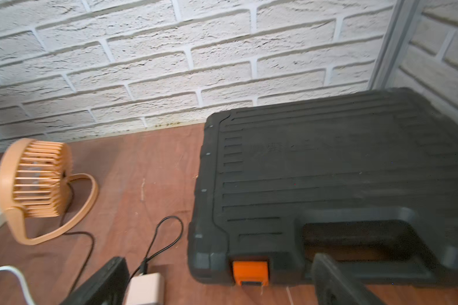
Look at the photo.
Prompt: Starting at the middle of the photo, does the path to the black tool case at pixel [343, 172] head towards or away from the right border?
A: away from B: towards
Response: B

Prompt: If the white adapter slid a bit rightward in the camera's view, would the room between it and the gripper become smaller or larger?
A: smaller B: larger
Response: A

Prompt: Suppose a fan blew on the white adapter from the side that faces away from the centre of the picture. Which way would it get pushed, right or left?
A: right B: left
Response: A

